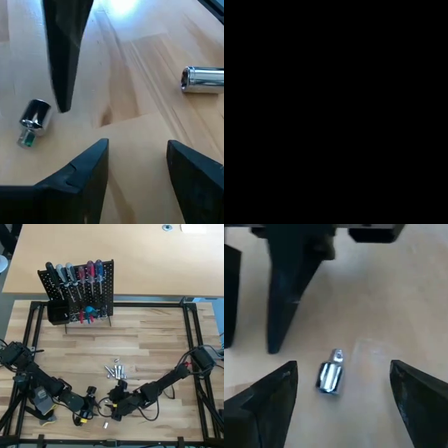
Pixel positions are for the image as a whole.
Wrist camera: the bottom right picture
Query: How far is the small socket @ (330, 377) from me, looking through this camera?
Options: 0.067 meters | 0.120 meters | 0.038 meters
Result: 0.120 meters
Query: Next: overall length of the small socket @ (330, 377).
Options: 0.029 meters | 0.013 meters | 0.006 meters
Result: 0.029 meters
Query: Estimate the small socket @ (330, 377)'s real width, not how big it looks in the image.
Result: 0.014 meters
